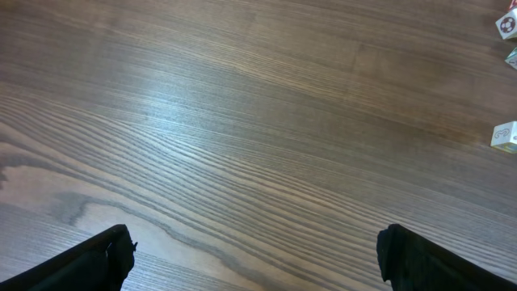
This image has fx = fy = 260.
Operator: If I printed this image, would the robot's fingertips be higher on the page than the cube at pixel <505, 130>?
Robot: no
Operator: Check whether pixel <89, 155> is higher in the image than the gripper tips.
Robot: yes
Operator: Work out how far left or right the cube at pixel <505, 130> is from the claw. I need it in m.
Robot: right: 0.328 metres
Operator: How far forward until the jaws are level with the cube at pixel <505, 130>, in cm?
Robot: approximately 25.0 centimetres
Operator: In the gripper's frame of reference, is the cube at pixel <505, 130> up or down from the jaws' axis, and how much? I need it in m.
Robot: down: 0.061 metres
